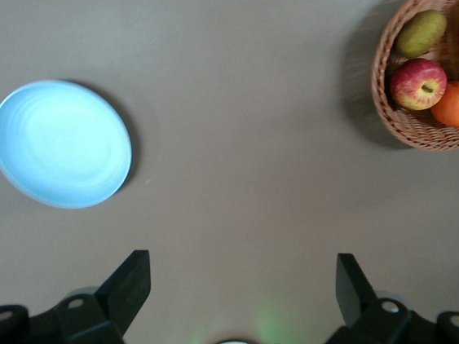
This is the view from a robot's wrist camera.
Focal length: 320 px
Measure the sideways offset of the apple from the jaws.
=> 221 mm to the right
L/R offset to the blue plate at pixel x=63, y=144 from the tips?
=> 302 mm to the left
fingertips to the apple, forward component along the gripper's pointing direction only?
=> 276 mm
how far ahead along the gripper direction is the blue plate
=> 330 mm
